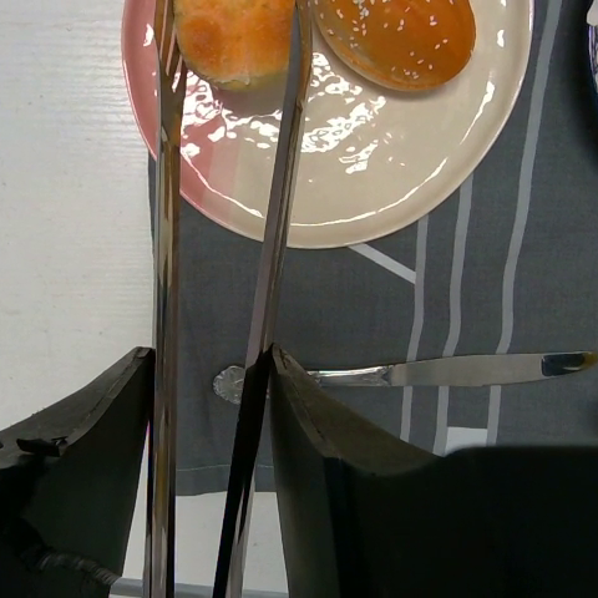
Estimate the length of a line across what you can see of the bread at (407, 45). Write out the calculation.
True size ≈ 6.5 cm
Opposite edges: (330, 45), (474, 45)
Apparent size = 474 - 330 = 144 px
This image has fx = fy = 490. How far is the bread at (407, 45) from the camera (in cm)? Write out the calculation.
Distance from the camera = focal length · true size / apparent size = 490 · 6.5 / 144 = 22.1 cm
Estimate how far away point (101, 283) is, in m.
0.31
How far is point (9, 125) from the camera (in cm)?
29.3
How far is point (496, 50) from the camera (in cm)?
24.8
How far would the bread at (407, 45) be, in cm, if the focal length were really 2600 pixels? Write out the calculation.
Distance from the camera = focal length · true size / apparent size = 2600 · 6.5 / 144 = 117.4 cm
